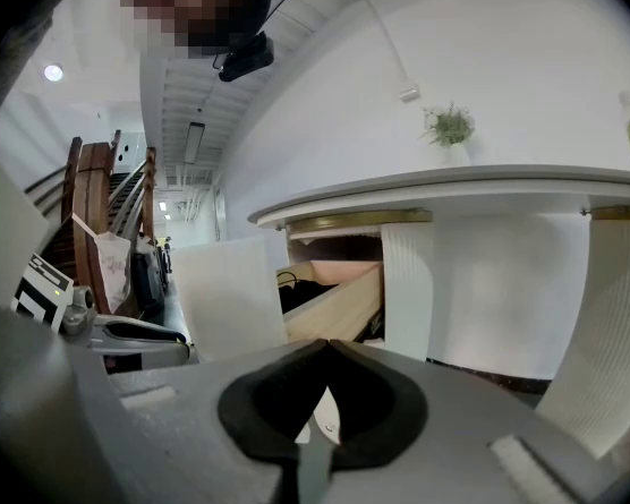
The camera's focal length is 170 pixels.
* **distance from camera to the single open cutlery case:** Not visible
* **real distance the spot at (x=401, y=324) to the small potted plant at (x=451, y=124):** 0.602 m
